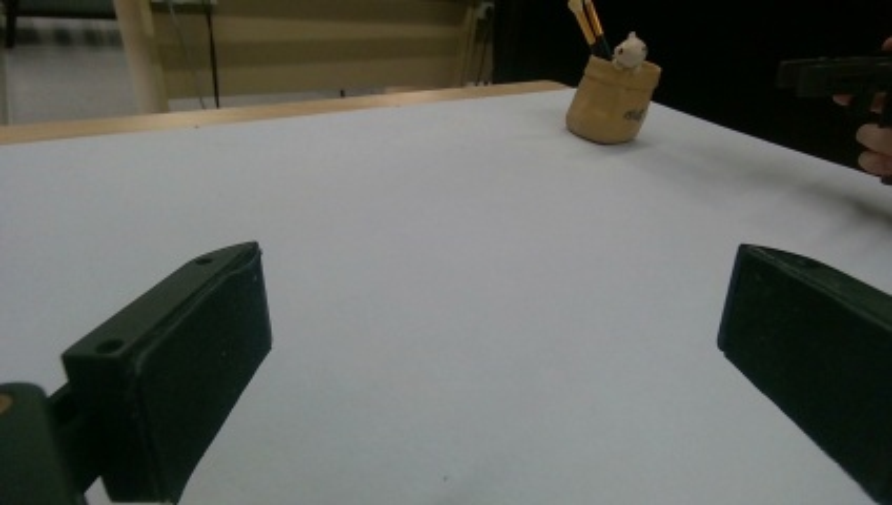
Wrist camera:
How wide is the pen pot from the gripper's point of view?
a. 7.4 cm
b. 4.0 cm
a.
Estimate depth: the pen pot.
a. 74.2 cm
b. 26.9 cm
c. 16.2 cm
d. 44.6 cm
d.
